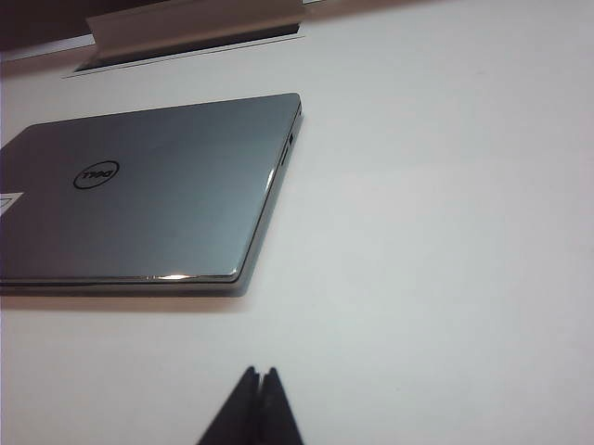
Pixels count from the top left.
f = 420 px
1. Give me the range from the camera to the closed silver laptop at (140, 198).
Roughly 0.324 meters
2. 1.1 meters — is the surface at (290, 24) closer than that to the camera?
Yes
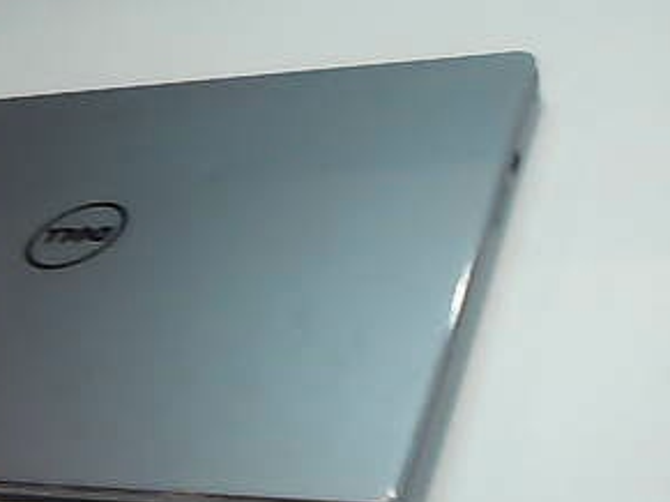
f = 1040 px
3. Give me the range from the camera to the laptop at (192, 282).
Roughly 0.364 meters
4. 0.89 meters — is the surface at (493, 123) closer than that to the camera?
Yes
